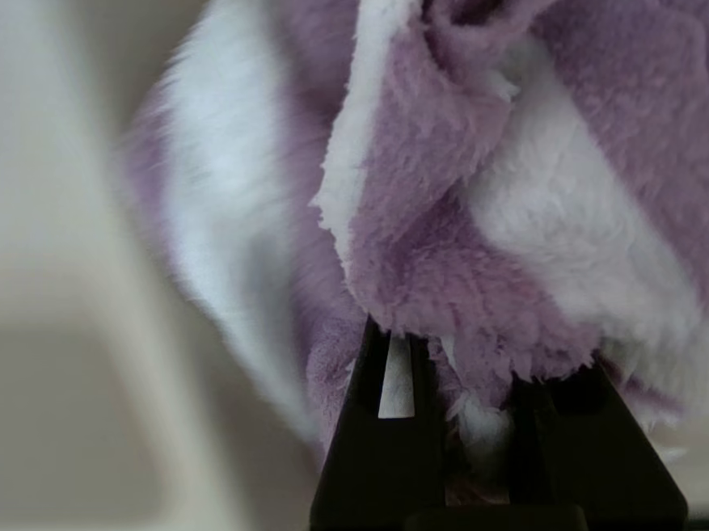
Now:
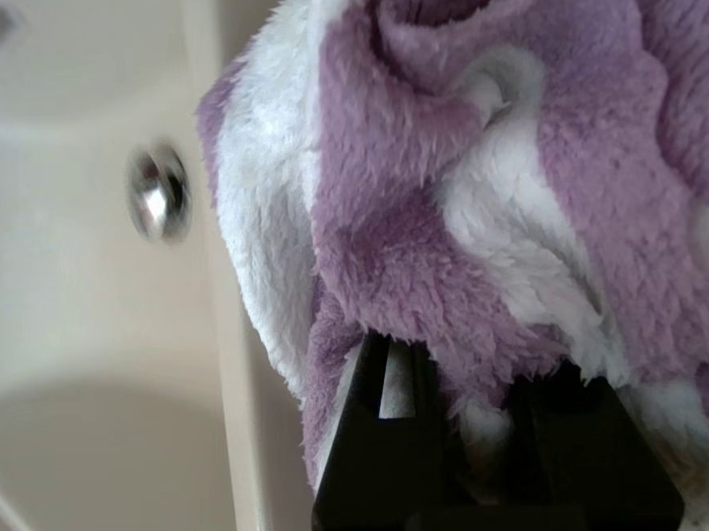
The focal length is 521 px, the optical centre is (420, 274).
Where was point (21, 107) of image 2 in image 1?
out of view
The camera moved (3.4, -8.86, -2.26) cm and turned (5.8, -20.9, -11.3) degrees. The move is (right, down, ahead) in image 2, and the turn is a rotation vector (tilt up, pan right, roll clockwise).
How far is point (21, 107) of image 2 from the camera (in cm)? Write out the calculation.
In image 1: out of view, so can't triangulate
Depth by eye ≈ 42.2 cm
